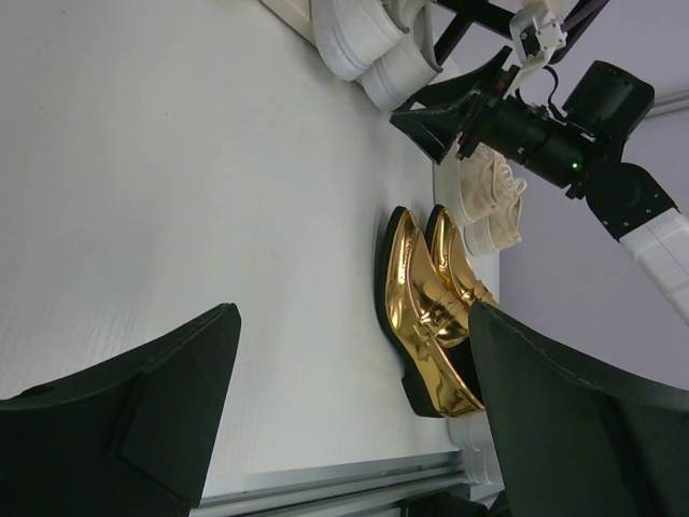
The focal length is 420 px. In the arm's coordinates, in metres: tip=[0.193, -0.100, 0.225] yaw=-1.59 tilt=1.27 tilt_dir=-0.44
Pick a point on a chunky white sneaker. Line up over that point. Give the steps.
Chunky white sneaker: pixel (355, 31)
Where the gripper would land: (101, 326)
Offset right in the picture ~ 0.167 m
Offset up in the picture ~ 0.286 m
Picture right, in the arm's axes = (cos(yaw), sin(yaw)) = (cos(-1.59), sin(-1.59)) = (-0.019, -1.000)
Picture up, in the arm's axes = (-sin(yaw), cos(yaw)) = (1.000, -0.019)
Move = offset right * picture right + offset up * picture up = 0.167 * (-0.019, -1.000) + 0.286 * (1.000, -0.019) = (0.283, -0.172) m
New position = tip + move = (0.193, -0.100) + (0.283, -0.172) = (0.476, -0.272) m
Distance to move = sqrt(0.283**2 + (-0.172)**2) = 0.331 m
Lined up to begin with (within 0.02 m)? 0.331 >= 0.02, so no
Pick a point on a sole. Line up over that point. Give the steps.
Sole: pixel (415, 387)
Where the gripper would land: (101, 326)
Offset right in the picture ~ 0.385 m
Offset up in the picture ~ -0.070 m
Picture right, in the arm's axes = (cos(yaw), sin(yaw)) = (cos(-1.59), sin(-1.59)) = (-0.019, -1.000)
Picture up, in the arm's axes = (-sin(yaw), cos(yaw)) = (1.000, -0.019)
Move = offset right * picture right + offset up * picture up = 0.385 * (-0.019, -1.000) + (-0.070) * (1.000, -0.019) = (-0.077, -0.384) m
New position = tip + move = (0.193, -0.100) + (-0.077, -0.384) = (0.116, -0.484) m
Distance to move = sqrt((-0.077)**2 + (-0.384)**2) = 0.392 m
Lined up to begin with (within 0.02 m)? 0.392 >= 0.02, so no
